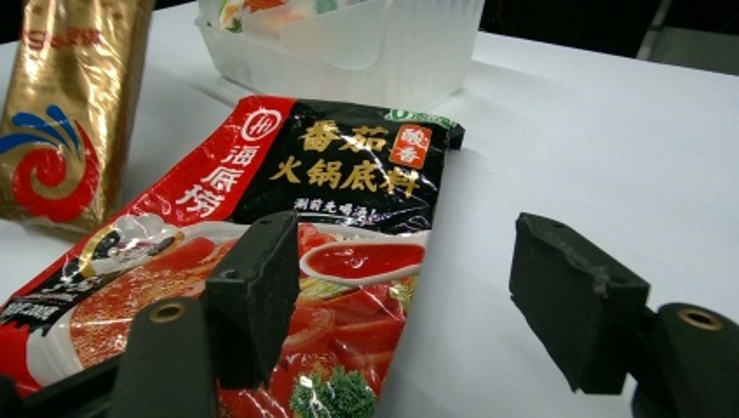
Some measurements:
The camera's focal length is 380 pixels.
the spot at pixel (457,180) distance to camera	23.0 centimetres.
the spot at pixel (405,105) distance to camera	26.7 centimetres.
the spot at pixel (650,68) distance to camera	33.6 centimetres.
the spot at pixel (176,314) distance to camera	6.4 centimetres.
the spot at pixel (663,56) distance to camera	135.3 centimetres.
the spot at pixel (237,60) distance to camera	31.5 centimetres.
